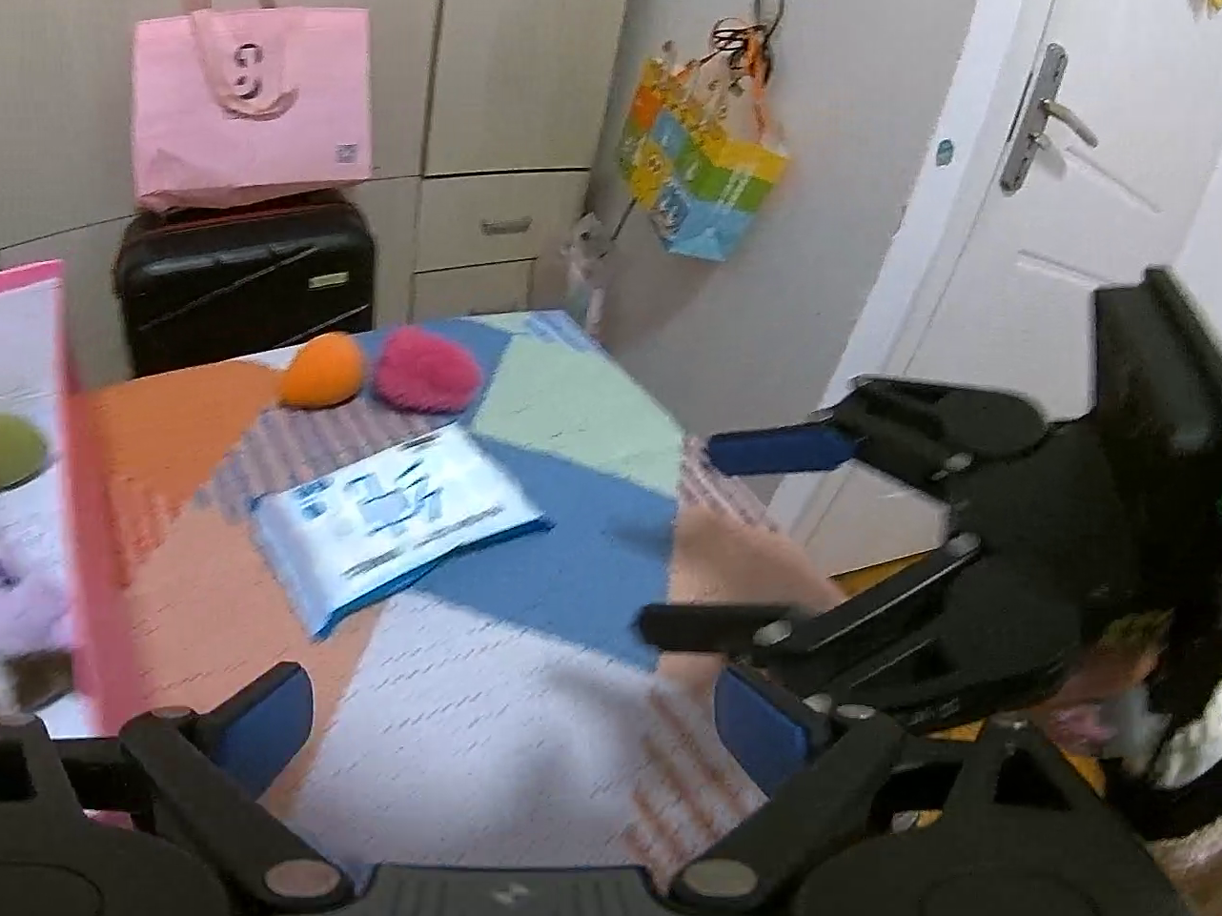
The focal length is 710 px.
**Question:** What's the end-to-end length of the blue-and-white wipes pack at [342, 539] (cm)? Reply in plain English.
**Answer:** Taking its longest dimension, the blue-and-white wipes pack at [342, 539] measures about 12 cm.

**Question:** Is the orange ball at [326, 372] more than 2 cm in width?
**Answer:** yep

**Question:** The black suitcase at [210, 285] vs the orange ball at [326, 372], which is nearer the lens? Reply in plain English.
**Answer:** Out of the black suitcase at [210, 285] and the orange ball at [326, 372], closest to the camera is the orange ball.

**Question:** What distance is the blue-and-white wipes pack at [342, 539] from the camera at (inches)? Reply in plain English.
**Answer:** The estimated depth of the blue-and-white wipes pack at [342, 539] from the camera is 12 in.

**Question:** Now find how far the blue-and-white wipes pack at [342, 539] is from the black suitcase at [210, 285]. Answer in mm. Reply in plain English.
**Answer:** The 3D distance between the black suitcase at [210, 285] and the blue-and-white wipes pack at [342, 539] comes to 654 mm.

